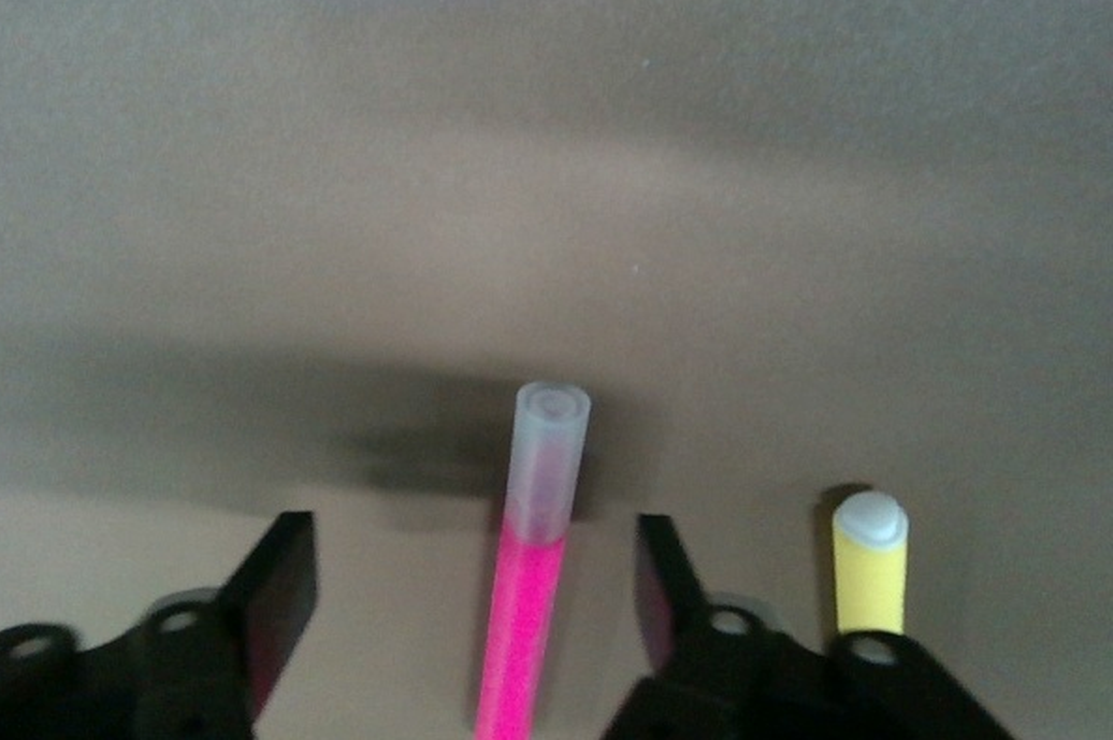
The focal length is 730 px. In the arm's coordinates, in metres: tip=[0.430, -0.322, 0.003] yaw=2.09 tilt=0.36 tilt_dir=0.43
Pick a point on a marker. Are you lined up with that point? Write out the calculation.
Marker: pixel (526, 630)
Where the gripper would land: (478, 529)
Gap right in the picture ≈ 0.012 m
Gap up in the picture ≈ -0.024 m
Picture right, in the arm's axes = (cos(yaw), sin(yaw)) = (cos(2.09), sin(2.09)) = (-0.496, 0.868)
Picture up, in the arm's axes = (-sin(yaw), cos(yaw)) = (-0.868, -0.496)
Move = gap right × picture right + gap up × picture up = 0.012 × (-0.496, 0.868) + (-0.024) × (-0.868, -0.496) = (0.015, 0.022) m
New position = tip + move = (0.430, -0.322) + (0.015, 0.022) = (0.445, -0.300) m
Distance to move = √(0.015² + 0.022²) = 0.027 m
Lined up (within 0.02 m)? 0.027 ≥ 0.02, so no
